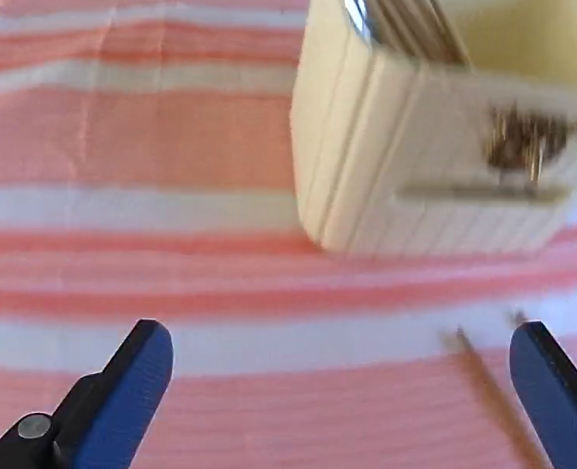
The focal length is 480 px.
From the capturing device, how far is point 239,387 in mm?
206

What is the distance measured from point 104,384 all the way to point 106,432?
0.034 feet

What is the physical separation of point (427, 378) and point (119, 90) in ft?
0.839

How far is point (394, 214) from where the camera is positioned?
219 mm

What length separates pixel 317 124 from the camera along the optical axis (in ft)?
0.706

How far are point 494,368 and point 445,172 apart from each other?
0.106m

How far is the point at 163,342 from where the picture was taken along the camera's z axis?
0.111 meters

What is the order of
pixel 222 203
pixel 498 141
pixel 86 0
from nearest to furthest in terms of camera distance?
pixel 498 141, pixel 222 203, pixel 86 0

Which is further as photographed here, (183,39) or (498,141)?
(183,39)

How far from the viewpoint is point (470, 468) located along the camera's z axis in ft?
0.633

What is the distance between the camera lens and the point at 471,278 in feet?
0.822

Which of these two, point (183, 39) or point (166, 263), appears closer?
point (166, 263)

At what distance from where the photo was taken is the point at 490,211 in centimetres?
22.2

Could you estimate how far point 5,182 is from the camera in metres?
0.246

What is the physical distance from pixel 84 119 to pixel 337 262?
0.180 meters

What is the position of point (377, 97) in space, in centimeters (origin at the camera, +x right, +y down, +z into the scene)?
(3.1, -4.9, 16.4)

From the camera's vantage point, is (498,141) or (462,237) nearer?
(498,141)

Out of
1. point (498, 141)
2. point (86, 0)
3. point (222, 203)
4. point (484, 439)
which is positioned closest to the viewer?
point (498, 141)

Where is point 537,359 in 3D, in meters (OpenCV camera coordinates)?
(0.053, 0.028, 0.091)

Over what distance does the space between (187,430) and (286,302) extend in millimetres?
78

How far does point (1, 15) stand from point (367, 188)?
0.359 m

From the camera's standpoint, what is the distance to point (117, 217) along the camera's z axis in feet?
0.805

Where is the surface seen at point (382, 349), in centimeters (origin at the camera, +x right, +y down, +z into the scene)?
(4.4, 5.6, 22.4)
